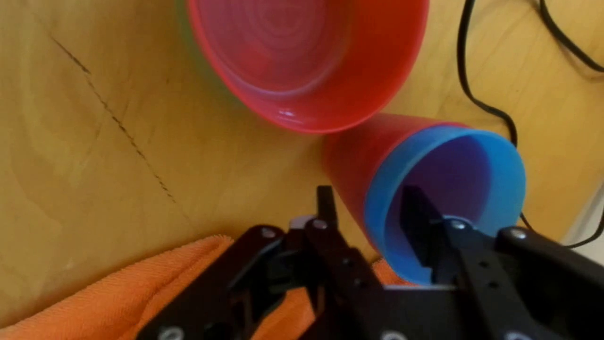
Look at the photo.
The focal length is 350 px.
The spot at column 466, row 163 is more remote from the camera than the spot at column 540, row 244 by 73 mm.
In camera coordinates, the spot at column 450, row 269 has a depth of 107 mm.
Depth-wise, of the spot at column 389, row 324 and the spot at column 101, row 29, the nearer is the spot at column 389, row 324.
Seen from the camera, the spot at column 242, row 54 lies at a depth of 185 mm.
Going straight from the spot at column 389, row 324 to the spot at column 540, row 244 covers 72 mm.
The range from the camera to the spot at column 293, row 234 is 128 mm.
